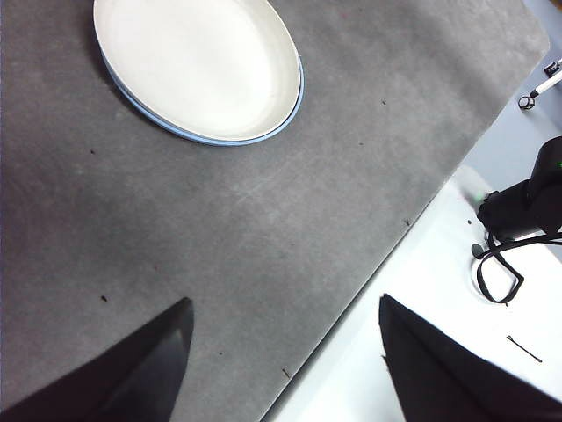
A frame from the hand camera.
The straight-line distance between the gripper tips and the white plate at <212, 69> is 344 mm.
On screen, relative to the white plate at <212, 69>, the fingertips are lower.
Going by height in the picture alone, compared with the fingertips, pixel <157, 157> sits higher.
